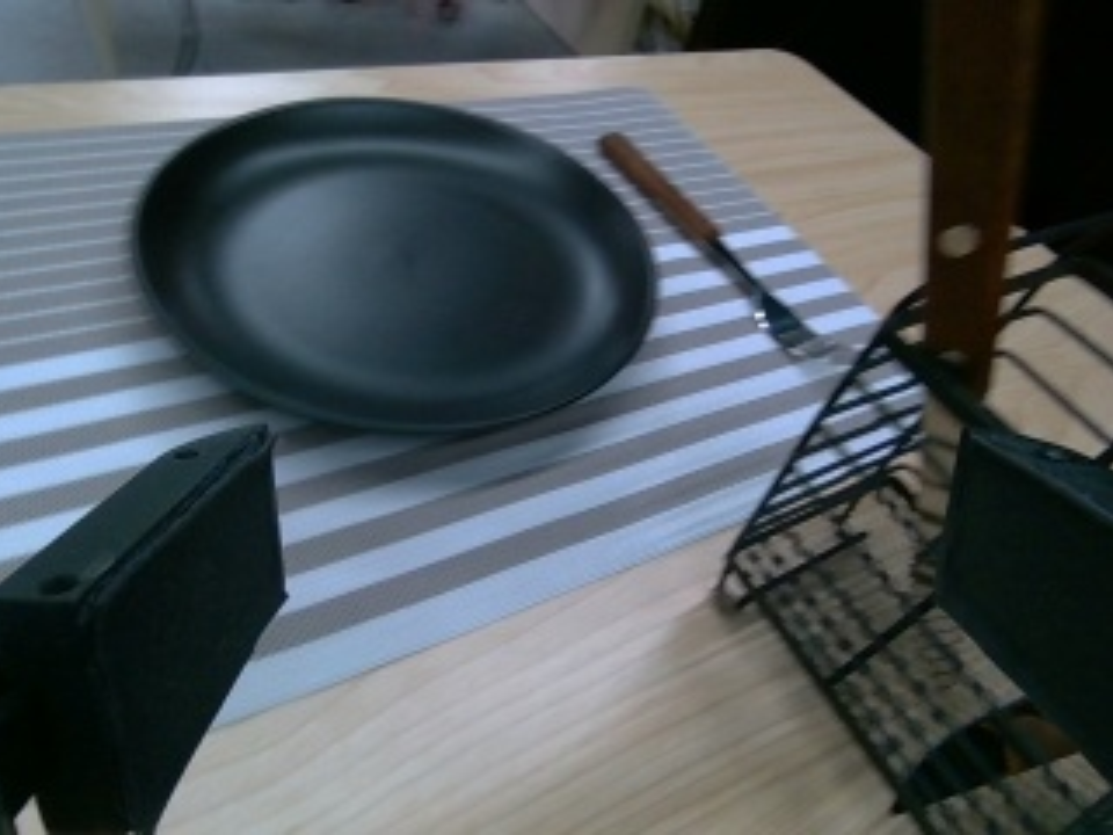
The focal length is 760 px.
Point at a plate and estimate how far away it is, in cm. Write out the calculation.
Location: (391, 252)
Edges: (135, 248), (655, 285)
Size in pixels = sqrt((655 - 135)^2 + (285 - 248)^2) = 521 px
True size ≈ 20.5 cm
Distance from the camera = focal length * true size / size in pixels = 760 * 20.5 / 521 = 29.9 cm
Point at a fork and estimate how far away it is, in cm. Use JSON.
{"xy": [711, 224], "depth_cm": 39.7}
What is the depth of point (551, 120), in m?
0.446
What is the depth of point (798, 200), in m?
0.444
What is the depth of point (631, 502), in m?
0.280
